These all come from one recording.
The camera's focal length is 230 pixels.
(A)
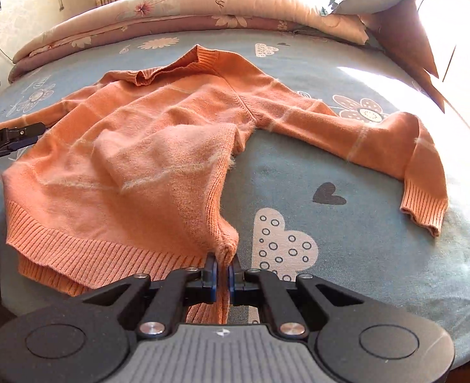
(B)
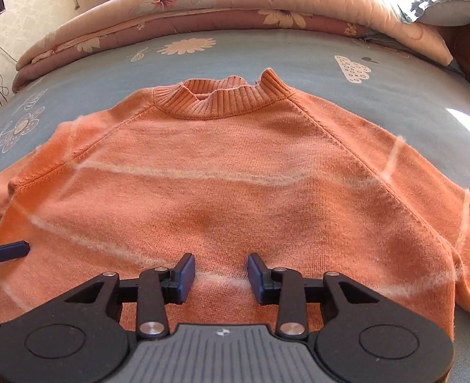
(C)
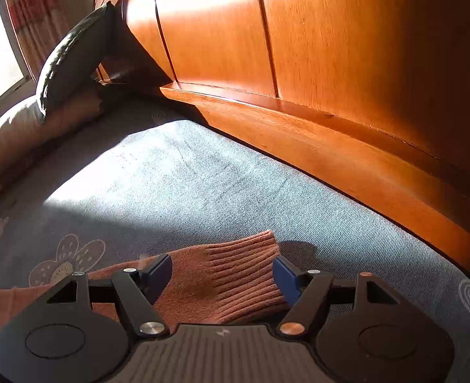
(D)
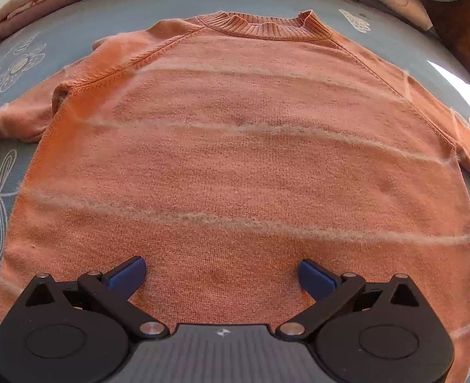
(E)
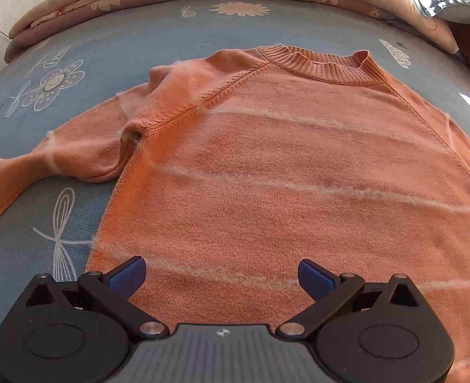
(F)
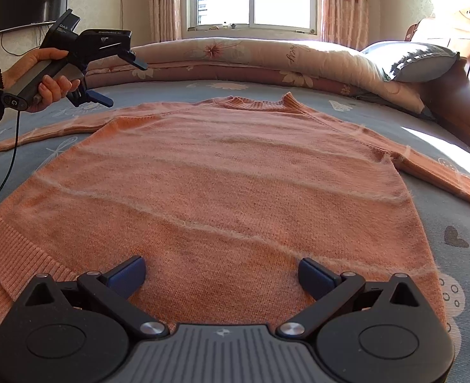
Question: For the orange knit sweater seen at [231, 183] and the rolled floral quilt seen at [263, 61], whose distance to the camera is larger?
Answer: the rolled floral quilt

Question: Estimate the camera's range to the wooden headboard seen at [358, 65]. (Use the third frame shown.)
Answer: 145 mm

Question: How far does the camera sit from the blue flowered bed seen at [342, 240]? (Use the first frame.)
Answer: 235 mm

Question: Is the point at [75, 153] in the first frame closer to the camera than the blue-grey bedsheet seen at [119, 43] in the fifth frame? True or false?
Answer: true

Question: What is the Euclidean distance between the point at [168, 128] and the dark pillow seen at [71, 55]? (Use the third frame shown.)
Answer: 471 mm

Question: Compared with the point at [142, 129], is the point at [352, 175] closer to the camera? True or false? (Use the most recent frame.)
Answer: true

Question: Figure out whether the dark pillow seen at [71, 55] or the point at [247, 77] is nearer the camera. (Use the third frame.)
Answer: the point at [247, 77]

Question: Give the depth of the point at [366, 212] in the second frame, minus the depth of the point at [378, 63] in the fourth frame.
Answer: -117 mm

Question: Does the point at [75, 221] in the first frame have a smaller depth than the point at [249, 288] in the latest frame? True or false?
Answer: false

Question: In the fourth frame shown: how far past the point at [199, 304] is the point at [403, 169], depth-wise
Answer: 53 mm

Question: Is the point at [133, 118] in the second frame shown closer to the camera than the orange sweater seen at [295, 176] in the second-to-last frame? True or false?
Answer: false

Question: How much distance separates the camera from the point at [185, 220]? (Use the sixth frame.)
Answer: 186 mm

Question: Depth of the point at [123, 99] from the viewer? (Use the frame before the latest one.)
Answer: 275 mm

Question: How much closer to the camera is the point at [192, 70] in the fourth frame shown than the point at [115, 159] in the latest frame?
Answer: 42 mm

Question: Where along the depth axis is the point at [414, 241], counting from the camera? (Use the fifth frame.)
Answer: 175 mm

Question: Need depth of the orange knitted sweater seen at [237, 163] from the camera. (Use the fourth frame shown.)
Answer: 181 mm

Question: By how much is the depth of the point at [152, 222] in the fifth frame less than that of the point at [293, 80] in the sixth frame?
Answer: 696 mm

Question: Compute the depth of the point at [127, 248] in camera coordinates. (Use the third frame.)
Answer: 237 mm

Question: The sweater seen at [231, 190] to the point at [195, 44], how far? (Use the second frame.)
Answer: 495 mm

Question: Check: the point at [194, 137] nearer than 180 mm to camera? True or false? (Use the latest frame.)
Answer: false

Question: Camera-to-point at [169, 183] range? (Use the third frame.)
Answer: 302 mm

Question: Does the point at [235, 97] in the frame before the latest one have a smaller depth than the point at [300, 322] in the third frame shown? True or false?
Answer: false

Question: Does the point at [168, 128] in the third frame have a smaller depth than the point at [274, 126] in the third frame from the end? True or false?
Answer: false

